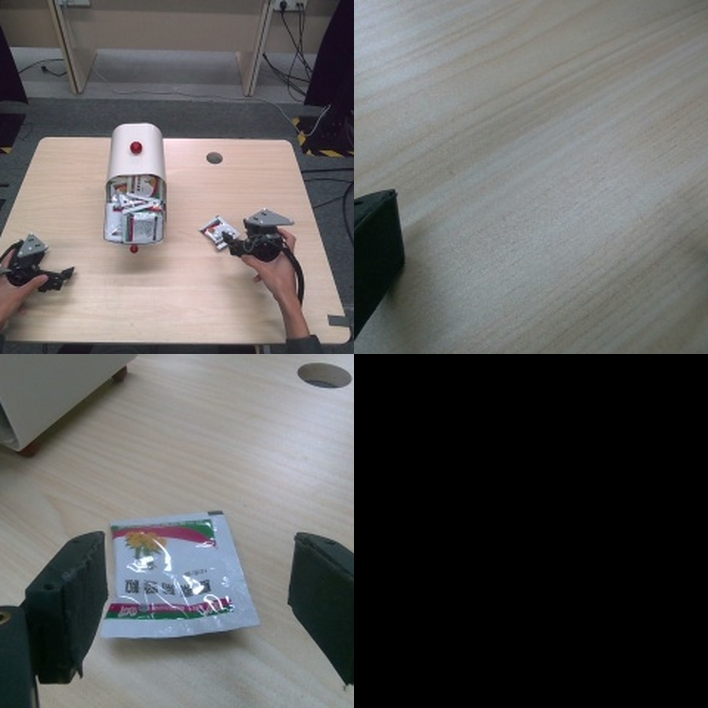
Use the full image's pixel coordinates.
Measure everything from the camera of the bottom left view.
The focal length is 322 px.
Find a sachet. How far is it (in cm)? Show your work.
Pixel: (174, 574)
Edges: (114, 582), (242, 569)
Span in the image = sqrt((242 - 114)^2 + (582 - 569)^2) = 129 px
Real span ≈ 6.5 cm
Distance = focal length * real span / span in the image = 322 * 6.5 / 129 = 16.2 cm
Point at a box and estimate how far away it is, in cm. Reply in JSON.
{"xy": [34, 391], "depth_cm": 20.5}
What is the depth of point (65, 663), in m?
0.073
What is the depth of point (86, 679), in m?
0.145
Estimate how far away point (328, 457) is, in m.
0.233
